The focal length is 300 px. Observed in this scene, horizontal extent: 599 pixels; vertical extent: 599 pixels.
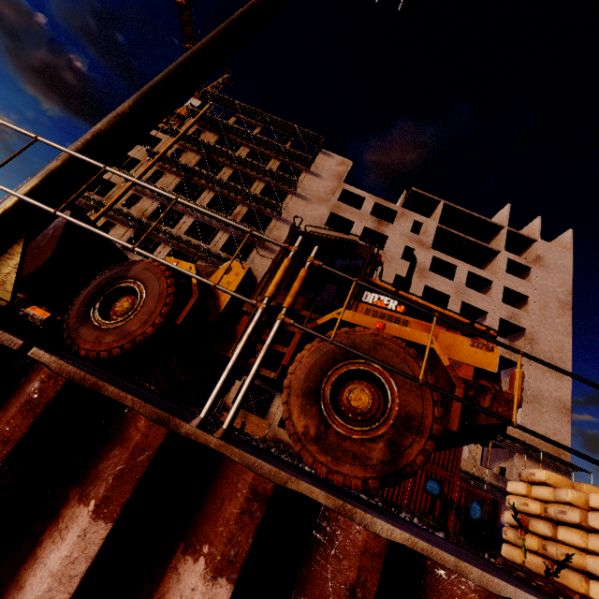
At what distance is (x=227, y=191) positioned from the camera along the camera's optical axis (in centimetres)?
3222

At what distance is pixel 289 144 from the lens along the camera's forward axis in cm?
3706

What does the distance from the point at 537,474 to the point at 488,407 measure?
137 centimetres

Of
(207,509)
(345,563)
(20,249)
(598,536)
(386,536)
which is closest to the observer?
(345,563)

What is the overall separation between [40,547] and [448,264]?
3681 centimetres

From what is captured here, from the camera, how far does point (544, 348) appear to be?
2914 centimetres

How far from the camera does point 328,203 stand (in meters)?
33.6

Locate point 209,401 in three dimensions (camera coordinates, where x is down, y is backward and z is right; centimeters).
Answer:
(57, -166, -50)

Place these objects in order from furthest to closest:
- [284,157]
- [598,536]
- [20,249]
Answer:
[284,157]
[598,536]
[20,249]

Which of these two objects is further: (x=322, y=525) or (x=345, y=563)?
(x=322, y=525)

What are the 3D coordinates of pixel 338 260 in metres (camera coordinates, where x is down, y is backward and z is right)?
(-0.88, -6.76, 0.88)

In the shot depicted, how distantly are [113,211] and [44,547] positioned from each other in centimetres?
3382

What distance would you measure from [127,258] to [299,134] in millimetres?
32731

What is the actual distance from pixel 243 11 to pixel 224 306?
438cm

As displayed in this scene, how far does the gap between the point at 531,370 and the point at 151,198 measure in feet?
134

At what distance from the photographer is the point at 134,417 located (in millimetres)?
1339

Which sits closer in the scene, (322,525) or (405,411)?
(322,525)

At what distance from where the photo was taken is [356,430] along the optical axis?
134 inches

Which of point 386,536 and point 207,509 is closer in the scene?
point 207,509

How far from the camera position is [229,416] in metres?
1.67

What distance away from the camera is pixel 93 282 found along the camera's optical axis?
5.27 meters

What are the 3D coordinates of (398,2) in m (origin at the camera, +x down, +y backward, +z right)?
(-7.98, -8.04, 2.65)

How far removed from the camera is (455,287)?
30.9 m
